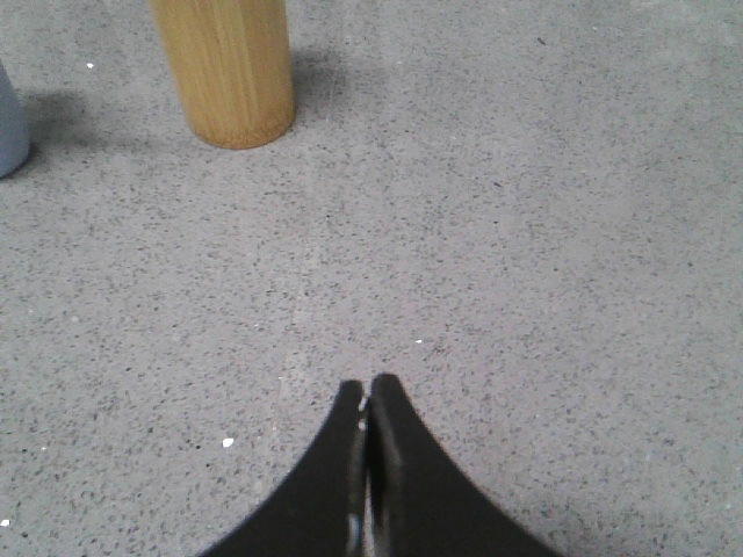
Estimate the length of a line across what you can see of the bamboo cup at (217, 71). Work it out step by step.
Real size ≈ 7.6 cm
Endpoints: (175, 76), (290, 65)
Apparent size = √((290 − 175)² + (76 − 65)²) = 116 px
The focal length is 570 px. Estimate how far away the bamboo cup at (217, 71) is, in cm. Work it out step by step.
Distance = focal length × real size / apparent size = 570 × 7.6 / 116 = 37.3 cm
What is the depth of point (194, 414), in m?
0.289
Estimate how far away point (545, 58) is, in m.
0.473
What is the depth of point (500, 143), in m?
0.412
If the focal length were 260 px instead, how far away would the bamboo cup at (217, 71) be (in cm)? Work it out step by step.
Distance = focal length × real size / apparent size = 260 × 7.6 / 116 = 17.0 cm
